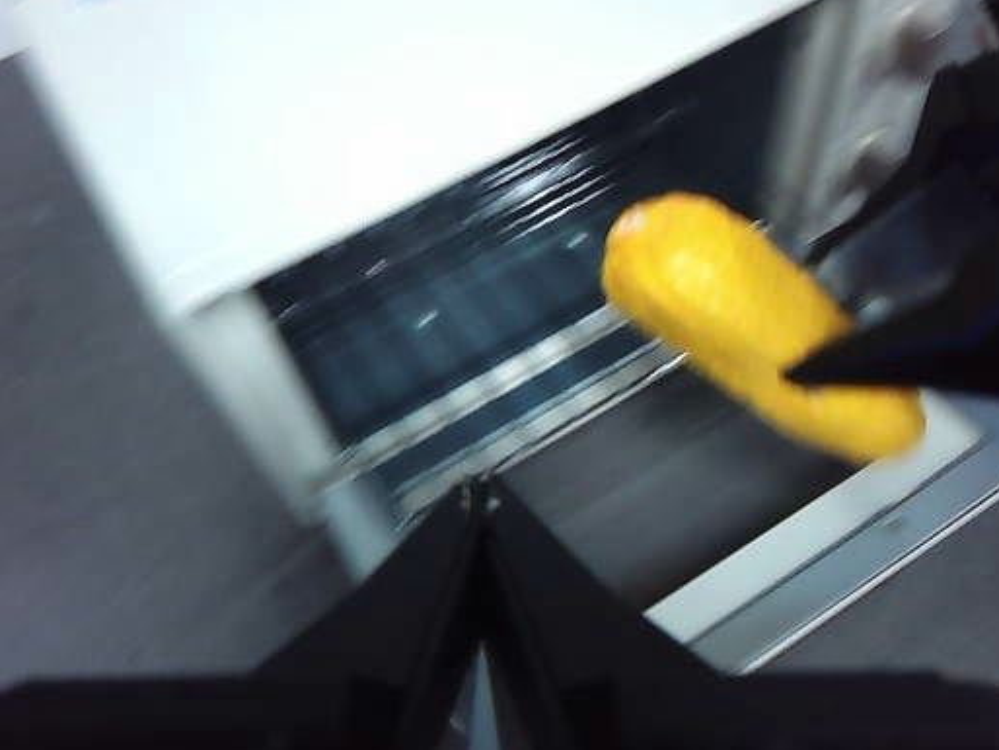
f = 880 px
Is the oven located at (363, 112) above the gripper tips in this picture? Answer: yes
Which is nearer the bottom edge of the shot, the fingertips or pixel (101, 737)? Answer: pixel (101, 737)
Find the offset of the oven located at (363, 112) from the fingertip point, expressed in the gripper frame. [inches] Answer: 1.7 left, 1.2 up and 8.8 forward
